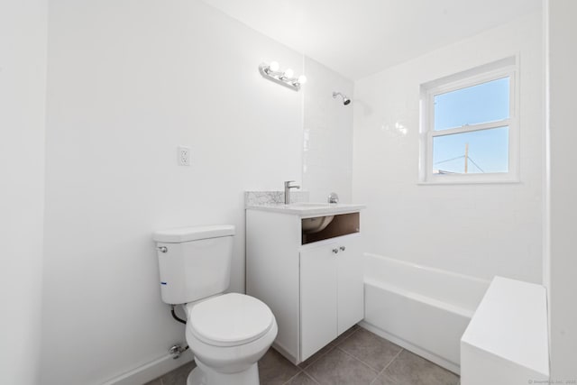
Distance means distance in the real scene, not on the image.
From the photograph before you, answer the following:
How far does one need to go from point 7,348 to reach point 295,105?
6.67ft

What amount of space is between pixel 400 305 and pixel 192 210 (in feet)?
5.12

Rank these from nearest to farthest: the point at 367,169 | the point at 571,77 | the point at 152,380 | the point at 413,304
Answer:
1. the point at 571,77
2. the point at 152,380
3. the point at 413,304
4. the point at 367,169

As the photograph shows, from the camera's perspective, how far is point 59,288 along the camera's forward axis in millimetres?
1088

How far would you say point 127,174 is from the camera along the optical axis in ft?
4.16

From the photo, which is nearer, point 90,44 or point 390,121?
point 90,44

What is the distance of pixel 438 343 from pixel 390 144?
1.67 m

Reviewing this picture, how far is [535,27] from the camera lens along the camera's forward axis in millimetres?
1600

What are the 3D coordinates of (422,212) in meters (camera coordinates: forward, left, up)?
(2.14, -1.22, -0.18)

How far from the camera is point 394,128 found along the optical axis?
234 cm

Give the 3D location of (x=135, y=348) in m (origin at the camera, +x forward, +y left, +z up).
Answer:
(1.30, 0.84, -0.86)

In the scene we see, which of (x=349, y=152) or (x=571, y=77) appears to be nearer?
(x=571, y=77)

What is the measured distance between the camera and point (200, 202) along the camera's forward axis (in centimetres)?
153

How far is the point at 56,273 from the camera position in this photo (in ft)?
3.54

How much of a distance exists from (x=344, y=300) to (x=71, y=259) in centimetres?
158

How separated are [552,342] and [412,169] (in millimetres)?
1956

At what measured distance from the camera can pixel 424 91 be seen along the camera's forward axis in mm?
2227

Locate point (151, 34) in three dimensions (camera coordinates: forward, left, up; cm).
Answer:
(135, 78, 90)

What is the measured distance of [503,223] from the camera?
174 cm

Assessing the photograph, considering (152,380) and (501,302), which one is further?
(152,380)

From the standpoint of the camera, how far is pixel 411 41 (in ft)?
6.41

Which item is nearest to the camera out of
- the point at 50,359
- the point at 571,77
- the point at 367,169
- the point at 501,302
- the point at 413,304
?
the point at 571,77

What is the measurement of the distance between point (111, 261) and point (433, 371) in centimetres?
195
